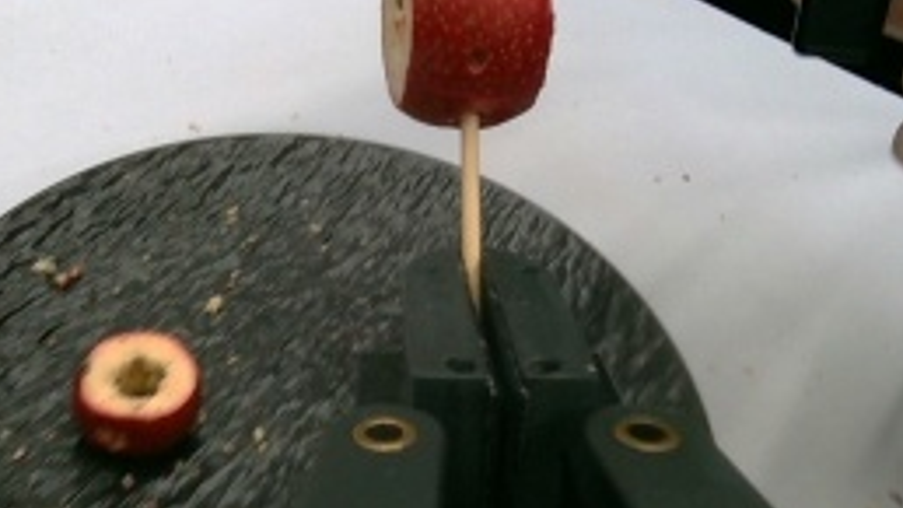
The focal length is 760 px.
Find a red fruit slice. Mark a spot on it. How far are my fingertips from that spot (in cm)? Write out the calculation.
Where the fingertips would meet: at (457, 320), depth ≈ 11.4 cm
Red fruit slice: at (138, 383), depth ≈ 18.2 cm
Forward = object depth - fingertip depth = 18.2 - 11.4 = 6.8 cm
Right of the fingertips ≈ -7.1 cm
Down from the fingertips ≈ 2.0 cm
Straight-line distance = √(forward² + right² + down²) = √(6.8² + (-7.1)² + 2.0²) = 10.0 cm
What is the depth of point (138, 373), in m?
0.185
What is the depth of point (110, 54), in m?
0.326
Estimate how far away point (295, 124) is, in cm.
31.1
